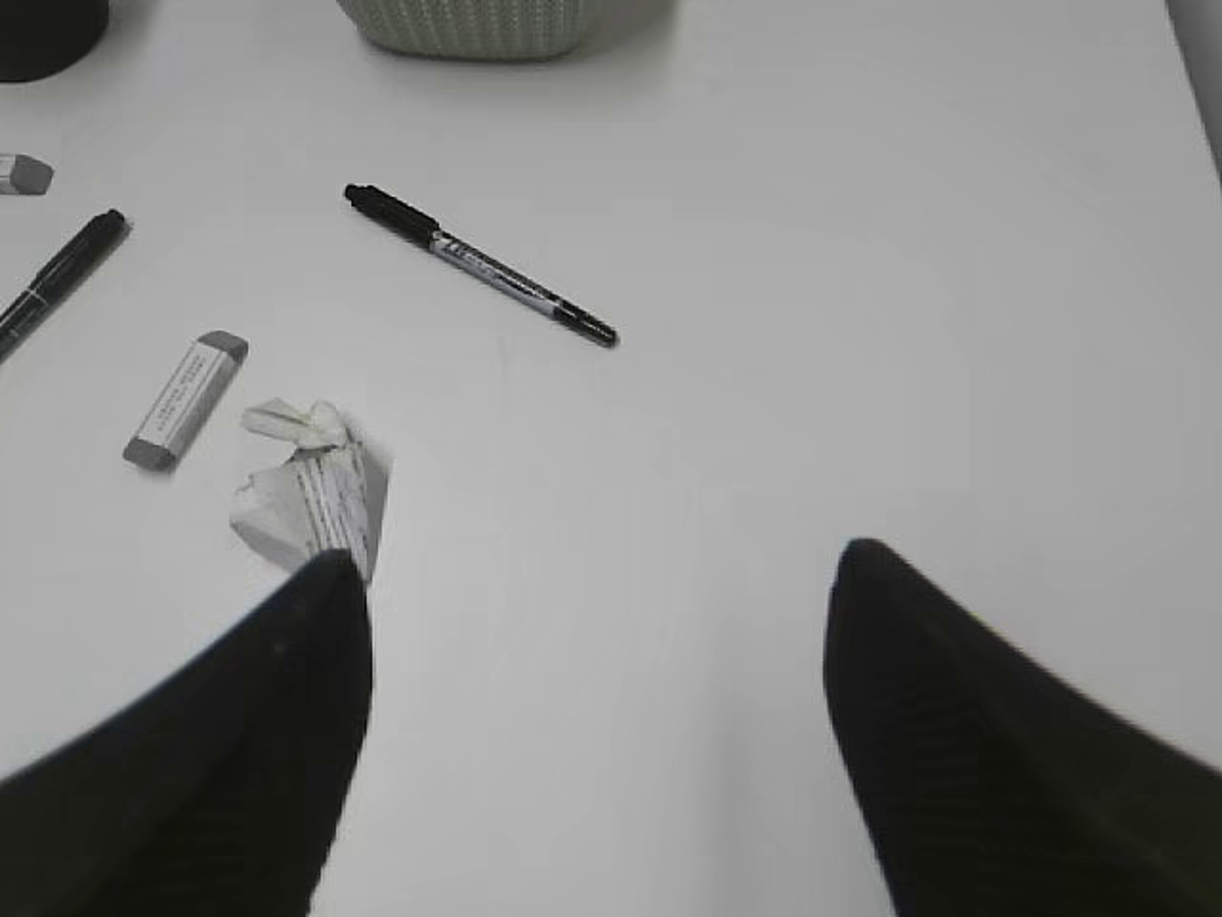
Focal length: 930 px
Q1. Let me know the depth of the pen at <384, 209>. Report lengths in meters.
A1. 0.410 meters

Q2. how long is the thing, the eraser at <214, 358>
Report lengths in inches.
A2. 2.5 inches

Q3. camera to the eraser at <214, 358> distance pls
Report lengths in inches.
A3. 14.7 inches

